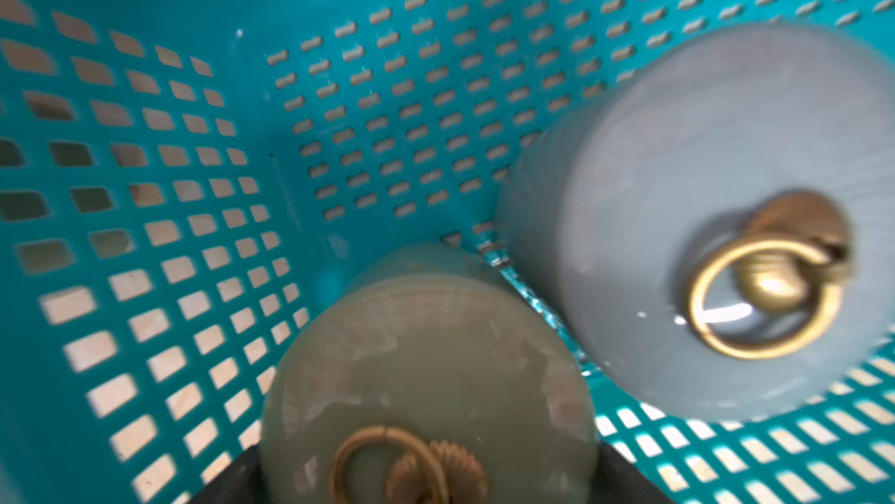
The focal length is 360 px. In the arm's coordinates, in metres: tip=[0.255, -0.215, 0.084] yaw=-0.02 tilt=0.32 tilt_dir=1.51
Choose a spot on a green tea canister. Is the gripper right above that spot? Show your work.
Green tea canister: pixel (425, 387)
Going straight down, the gripper lands at: (427, 463)
Error right in the image: about -0.001 m
Error up in the image: about 0.029 m
Image right, in the arm's axes = (cos(yaw), sin(yaw)) = (cos(-0.02), sin(-0.02)) = (1.000, -0.020)
Image up, in the arm's axes = (-sin(yaw), cos(yaw)) = (0.020, 1.000)
Move = error right * image right + error up * image up = -0.001 * (1.000, -0.020) + 0.029 * (0.020, 1.000) = (0.000, 0.029) m
New position = tip + move = (0.255, -0.215) + (0.000, 0.029) = (0.255, -0.186) m
Length of the move = sqrt(0.000^2 + 0.029^2) = 0.029 m
Lined up (within 0.02 m)? 0.029 >= 0.02, so no
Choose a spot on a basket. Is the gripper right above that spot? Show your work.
Basket: pixel (145, 129)
Going straight down, the gripper lands at: (427, 463)
Error right in the image: about -0.083 m
Error up in the image: about 0.085 m
Image right, in the arm's axes = (cos(yaw), sin(yaw)) = (cos(-0.02), sin(-0.02)) = (1.000, -0.020)
Image up, in the arm's axes = (-sin(yaw), cos(yaw)) = (0.020, 1.000)
Move = error right * image right + error up * image up = -0.083 * (1.000, -0.020) + 0.085 * (0.020, 1.000) = (-0.081, 0.087) m
New position = tip + move = (0.255, -0.215) + (-0.081, 0.087) = (0.174, -0.128) m
Length of the move = sqrt((-0.081)^2 + 0.087^2) = 0.119 m
Lined up (within 0.02 m)? 0.119 >= 0.02, so no
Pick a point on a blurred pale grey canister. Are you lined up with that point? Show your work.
Blurred pale grey canister: pixel (710, 167)
Going straight down, the gripper lands at: (427, 463)
Error right in the image: about 0.054 m
Error up in the image: about 0.070 m
Image right, in the arm's axes = (cos(yaw), sin(yaw)) = (cos(-0.02), sin(-0.02)) = (1.000, -0.020)
Image up, in the arm's axes = (-sin(yaw), cos(yaw)) = (0.020, 1.000)
Move = error right * image right + error up * image up = 0.054 * (1.000, -0.020) + 0.070 * (0.020, 1.000) = (0.055, 0.069) m
New position = tip + move = (0.255, -0.215) + (0.055, 0.069) = (0.310, -0.146) m
Length of the move = sqrt(0.055^2 + 0.069^2) = 0.088 m
Lined up (within 0.02 m)? 0.088 >= 0.02, so no
